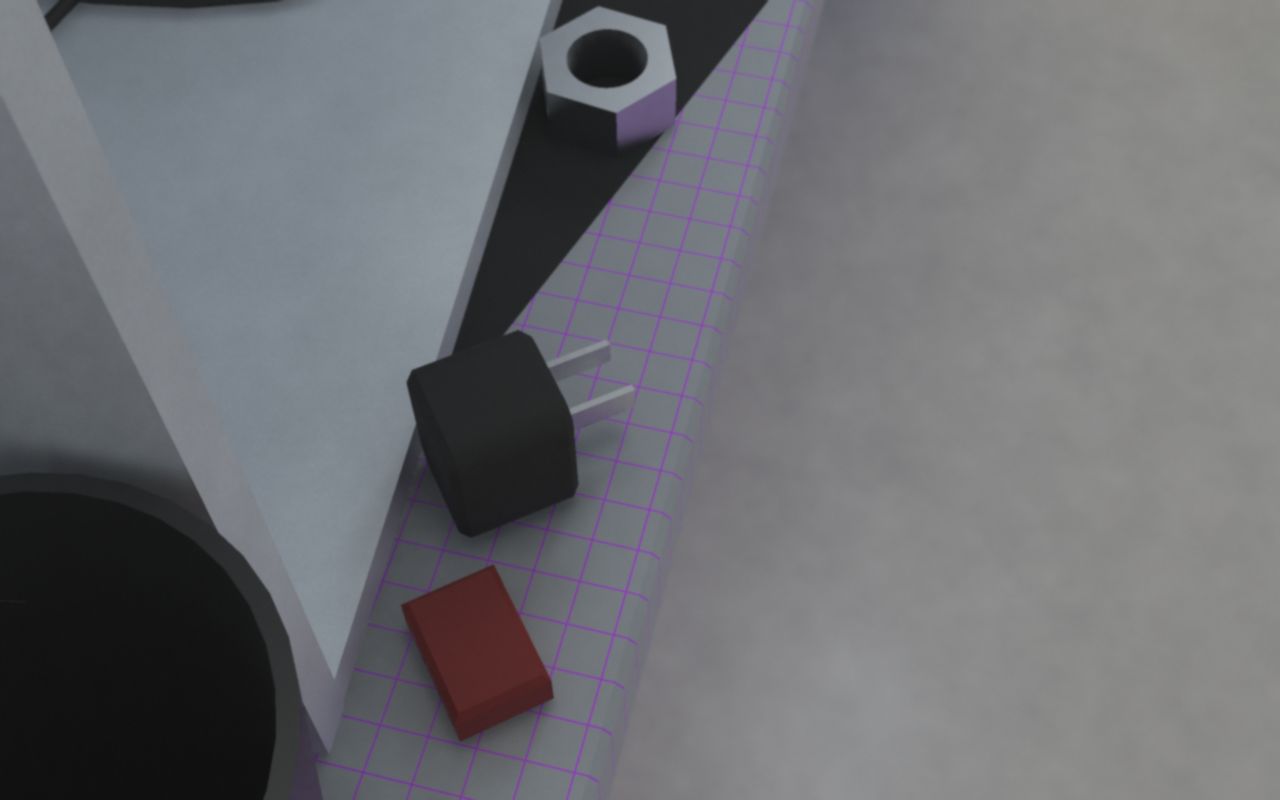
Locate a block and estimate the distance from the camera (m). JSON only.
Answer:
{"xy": [477, 652], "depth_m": 0.312}

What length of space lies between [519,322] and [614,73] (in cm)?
8.2

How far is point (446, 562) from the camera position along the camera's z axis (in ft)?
1.104

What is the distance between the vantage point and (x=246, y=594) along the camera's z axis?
207 millimetres

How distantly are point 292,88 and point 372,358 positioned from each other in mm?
87

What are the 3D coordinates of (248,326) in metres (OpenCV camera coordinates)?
(-0.089, -0.017, 0.357)

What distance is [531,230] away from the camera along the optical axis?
1.263ft

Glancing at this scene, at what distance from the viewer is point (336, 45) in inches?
15.91

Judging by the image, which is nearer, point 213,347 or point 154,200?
point 213,347

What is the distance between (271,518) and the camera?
33.0 cm

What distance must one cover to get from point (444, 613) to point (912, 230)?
3.983 ft

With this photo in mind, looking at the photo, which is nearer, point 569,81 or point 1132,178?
point 569,81

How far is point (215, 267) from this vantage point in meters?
0.366

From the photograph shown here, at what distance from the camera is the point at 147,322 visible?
7.79 inches

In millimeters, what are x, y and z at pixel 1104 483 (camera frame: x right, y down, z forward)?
(392, 71, 1328)

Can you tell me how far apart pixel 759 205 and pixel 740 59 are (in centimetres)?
4.5

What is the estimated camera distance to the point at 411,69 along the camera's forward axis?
39.9 cm

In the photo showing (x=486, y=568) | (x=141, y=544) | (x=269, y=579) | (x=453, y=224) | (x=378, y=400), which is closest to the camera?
(x=141, y=544)

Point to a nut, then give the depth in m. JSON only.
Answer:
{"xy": [608, 56], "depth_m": 0.406}
